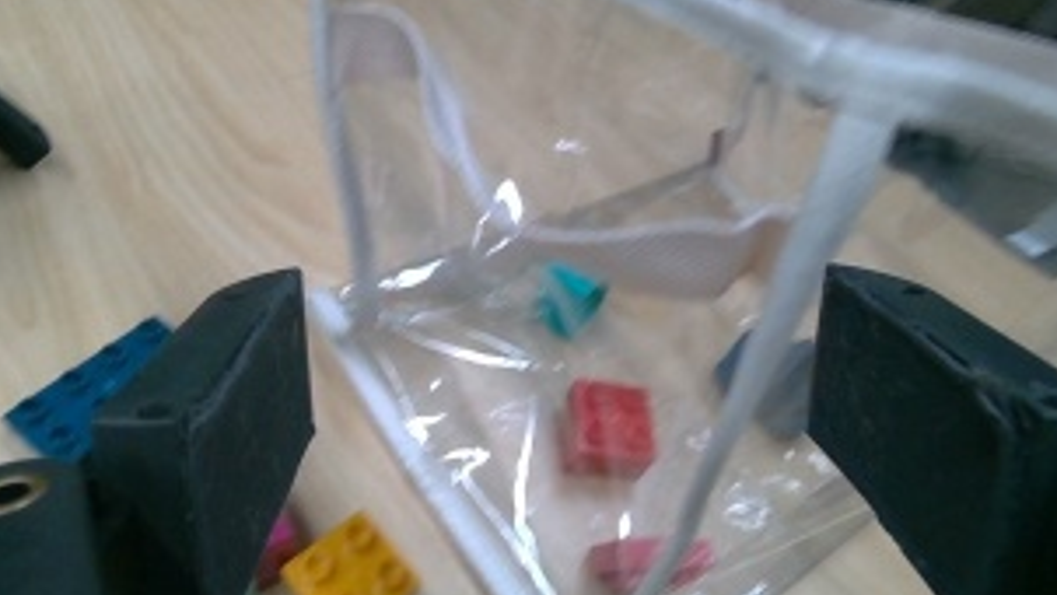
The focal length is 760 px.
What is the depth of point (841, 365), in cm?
9.2
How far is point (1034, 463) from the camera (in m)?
0.065
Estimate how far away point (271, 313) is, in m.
0.084
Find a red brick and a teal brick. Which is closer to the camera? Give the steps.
Red brick: pixel (610, 425), depth ≈ 28.6 cm
Teal brick: pixel (565, 299), depth ≈ 33.3 cm
Depths: 28.6 < 33.3
Answer: red brick
